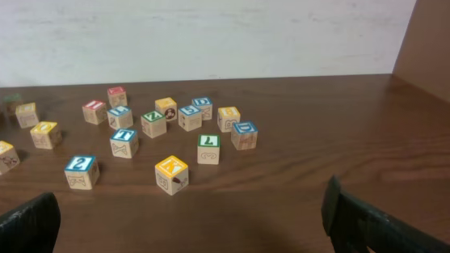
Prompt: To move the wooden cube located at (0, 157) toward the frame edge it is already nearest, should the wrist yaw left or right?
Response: right

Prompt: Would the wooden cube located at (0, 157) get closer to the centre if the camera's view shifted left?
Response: yes

